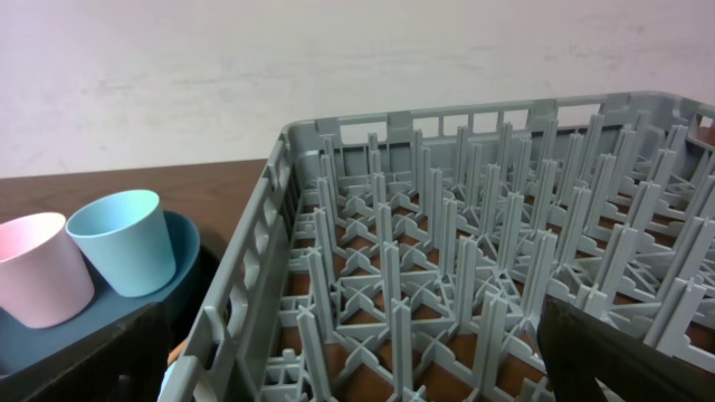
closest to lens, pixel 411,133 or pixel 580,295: pixel 580,295
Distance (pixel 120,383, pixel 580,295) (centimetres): 28.6
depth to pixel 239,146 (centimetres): 60.6
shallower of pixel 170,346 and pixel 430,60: pixel 170,346
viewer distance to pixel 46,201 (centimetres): 55.9
